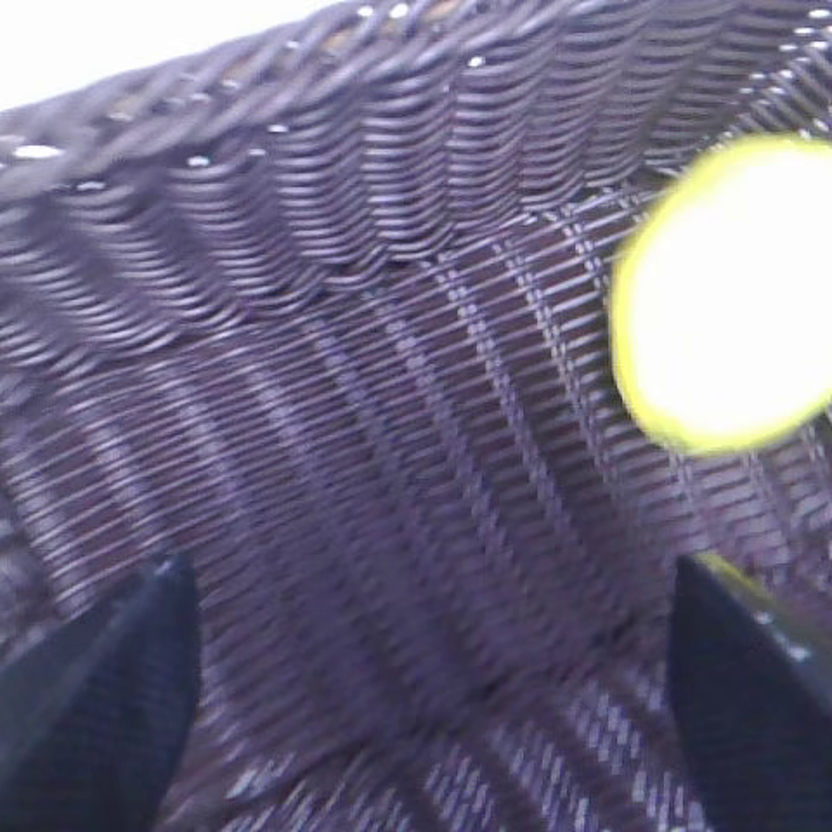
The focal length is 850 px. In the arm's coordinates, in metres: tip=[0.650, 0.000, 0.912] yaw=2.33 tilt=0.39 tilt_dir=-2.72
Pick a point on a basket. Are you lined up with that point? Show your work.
Basket: at (456, 494)
Spot straight below the gripper: (367, 502)
Offset right in the picture: about 0.028 m
Offset up in the picture: about 0.003 m
Picture right, in the arm's axes = (cos(yaw), sin(yaw)) = (cos(2.33), sin(2.33)) = (-0.688, 0.725)
Picture up, in the arm's axes = (-sin(yaw), cos(yaw)) = (-0.725, -0.688)
Move = offset right * picture right + offset up * picture up = 0.028 * (-0.688, 0.725) + 0.003 * (-0.725, -0.688) = (-0.021, 0.018) m
New position = tip + move = (0.650, 0.000) + (-0.021, 0.018) = (0.629, 0.018) m
Length of the move = sqrt((-0.021)^2 + 0.018^2) = 0.028 m
Lined up (within 0.02 m)? 0.028 >= 0.02, so no
